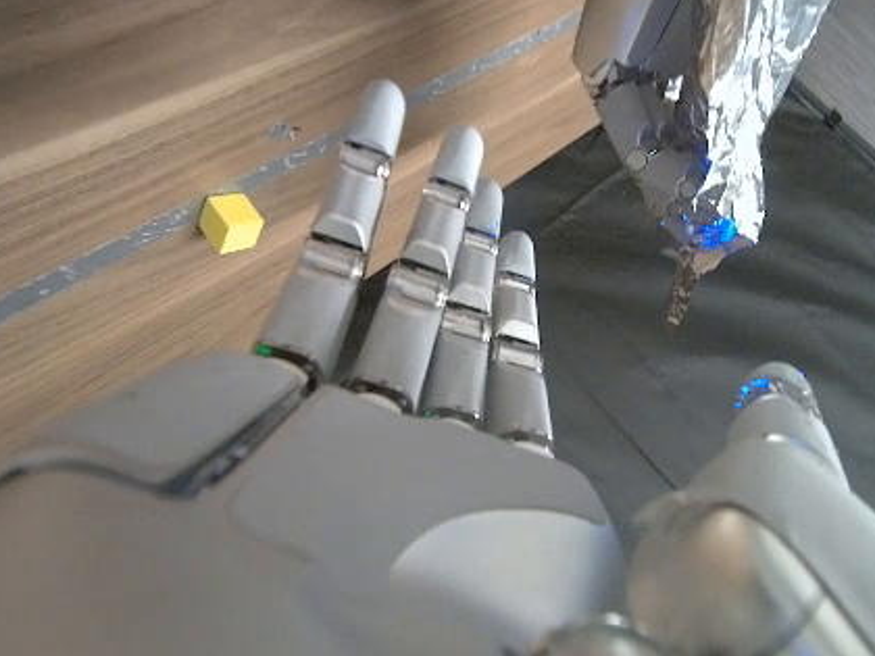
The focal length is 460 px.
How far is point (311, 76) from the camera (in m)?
0.290
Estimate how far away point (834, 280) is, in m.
0.816
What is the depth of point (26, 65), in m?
0.185
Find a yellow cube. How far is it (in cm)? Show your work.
Position in the image: (232, 223)
Edge pixels: (206, 239), (252, 204)
Size in the image = sqrt((252 - 206)^2 + (239 - 204)^2) = 58 px
Physical size: about 3.7 cm
Distance = focal length * physical size / size in the image = 460 * 3.7 / 58 = 29.3 cm
